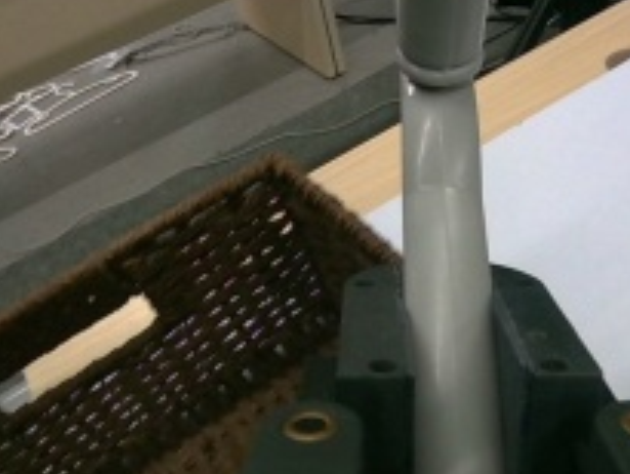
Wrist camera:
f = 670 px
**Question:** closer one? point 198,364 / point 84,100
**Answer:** Point 198,364.

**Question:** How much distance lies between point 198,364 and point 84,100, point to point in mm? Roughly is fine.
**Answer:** Around 1943 mm.

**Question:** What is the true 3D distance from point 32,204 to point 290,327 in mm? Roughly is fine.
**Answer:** Around 1592 mm.

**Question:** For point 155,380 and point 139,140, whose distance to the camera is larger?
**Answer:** Point 139,140.

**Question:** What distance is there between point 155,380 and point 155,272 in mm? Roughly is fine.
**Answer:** Around 67 mm.

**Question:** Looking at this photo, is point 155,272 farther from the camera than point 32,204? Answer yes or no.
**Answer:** No.

